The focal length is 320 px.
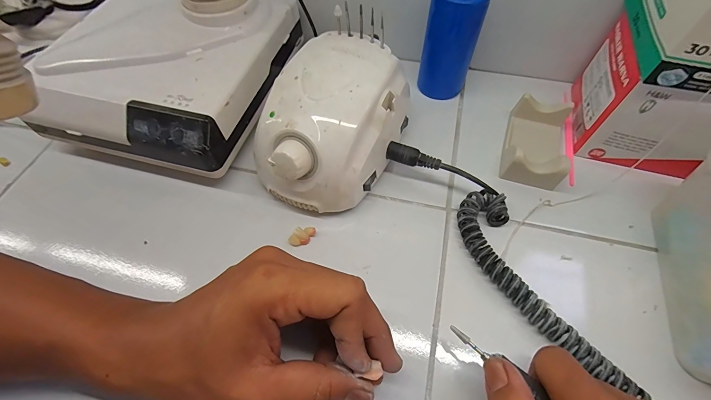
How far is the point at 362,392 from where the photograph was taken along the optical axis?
18.3 centimetres

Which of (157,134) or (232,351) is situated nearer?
(232,351)

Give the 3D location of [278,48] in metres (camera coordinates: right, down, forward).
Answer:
(-0.078, -0.152, 0.322)

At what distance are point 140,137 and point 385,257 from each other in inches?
8.70

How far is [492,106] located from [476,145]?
0.196 feet

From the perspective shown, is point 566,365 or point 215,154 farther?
point 215,154

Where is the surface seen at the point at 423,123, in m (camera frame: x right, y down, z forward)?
(0.069, -0.078, 0.325)

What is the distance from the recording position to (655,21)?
0.221m

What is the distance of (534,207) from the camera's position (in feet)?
0.900

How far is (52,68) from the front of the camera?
0.269m

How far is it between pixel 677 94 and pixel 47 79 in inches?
19.27

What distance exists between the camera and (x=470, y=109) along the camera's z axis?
0.339 m

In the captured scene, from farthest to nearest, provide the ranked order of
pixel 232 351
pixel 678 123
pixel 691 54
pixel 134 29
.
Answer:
pixel 134 29 > pixel 678 123 > pixel 691 54 > pixel 232 351

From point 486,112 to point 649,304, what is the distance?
21.2 centimetres

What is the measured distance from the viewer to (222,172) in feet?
0.915

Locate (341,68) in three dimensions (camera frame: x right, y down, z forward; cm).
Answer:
(-1.1, -10.3, 25.0)

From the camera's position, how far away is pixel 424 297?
24.1cm

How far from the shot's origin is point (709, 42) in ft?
0.635

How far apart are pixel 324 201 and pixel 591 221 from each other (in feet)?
0.733

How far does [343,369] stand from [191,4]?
1.037 feet

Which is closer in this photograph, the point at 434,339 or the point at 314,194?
the point at 434,339

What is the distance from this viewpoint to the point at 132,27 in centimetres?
29.7

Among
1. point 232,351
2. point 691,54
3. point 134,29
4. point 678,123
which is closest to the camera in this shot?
point 232,351
